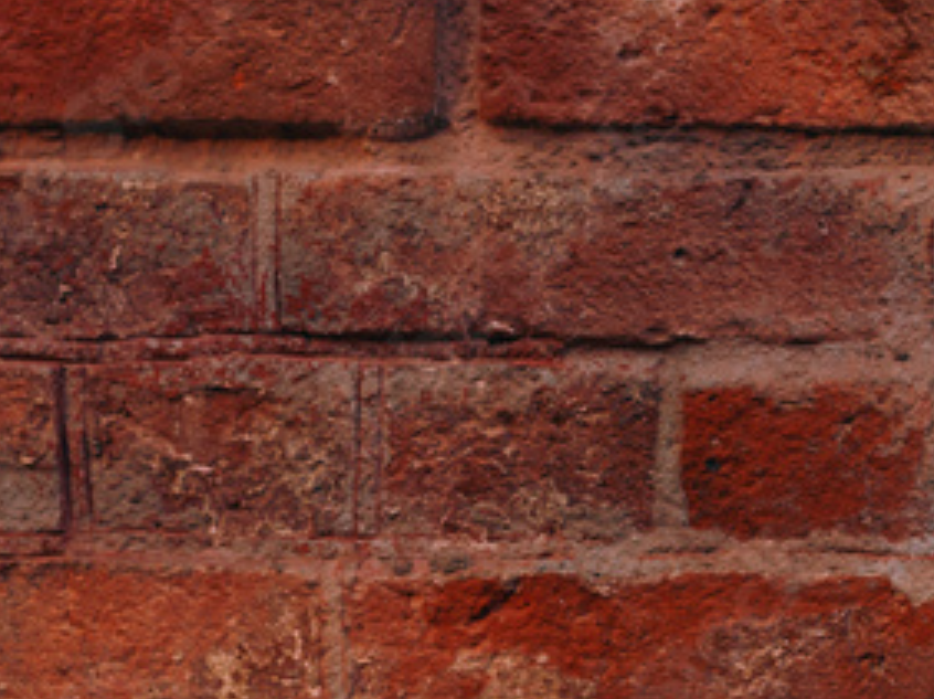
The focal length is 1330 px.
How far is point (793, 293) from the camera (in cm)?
49.2
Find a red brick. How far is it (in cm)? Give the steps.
Position in the image: (597, 256)
Edges: (286, 256), (922, 263)
Span in pixels = √((922 - 286)² + (263 - 256)²) = 636 px
True span ≈ 23.5 cm
Depth = focal length × true span / span in pixels = 1330 × 23.5 / 636 = 49.1 cm
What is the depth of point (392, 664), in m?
0.499
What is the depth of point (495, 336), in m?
0.493
